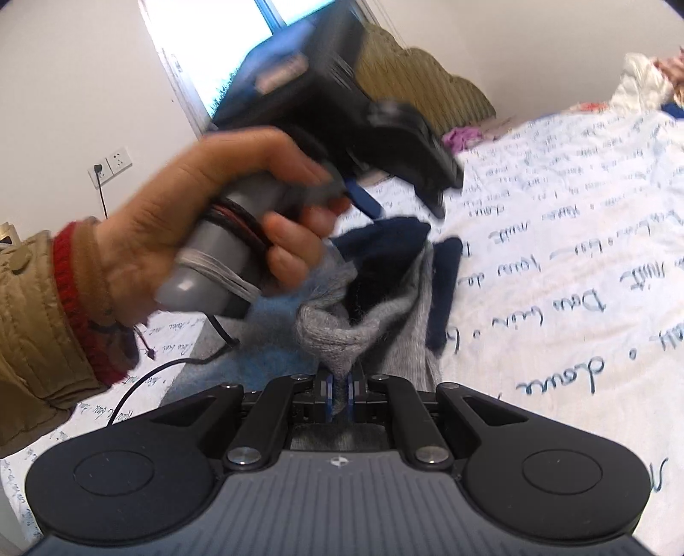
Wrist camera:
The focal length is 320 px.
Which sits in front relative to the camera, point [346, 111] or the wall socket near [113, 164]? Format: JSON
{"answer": "point [346, 111]"}
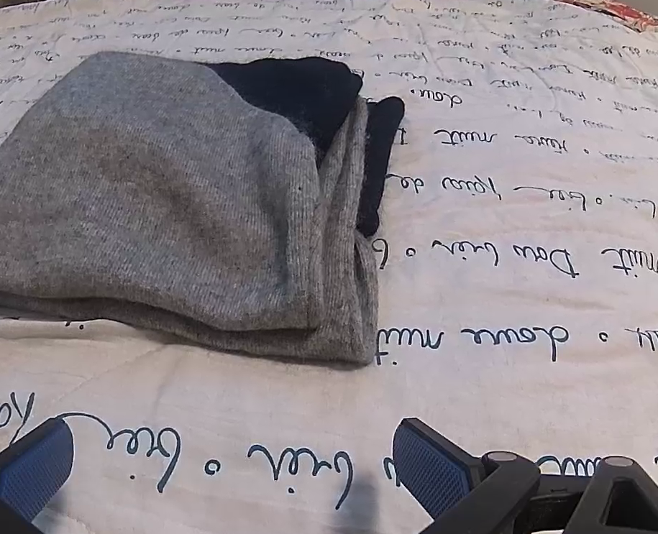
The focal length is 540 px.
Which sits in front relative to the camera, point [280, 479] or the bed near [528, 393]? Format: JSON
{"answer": "point [280, 479]"}
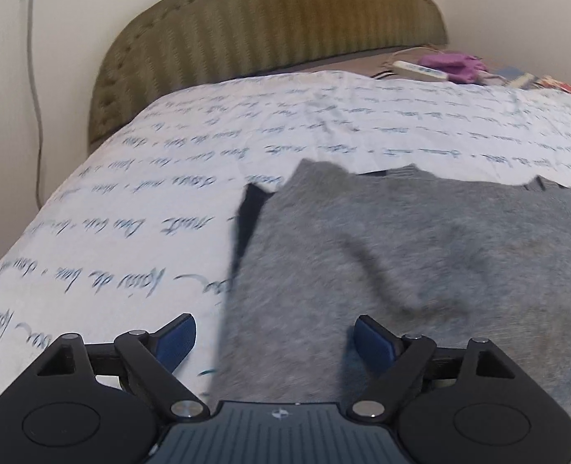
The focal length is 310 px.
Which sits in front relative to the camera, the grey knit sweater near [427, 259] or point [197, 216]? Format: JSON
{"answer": "grey knit sweater near [427, 259]"}
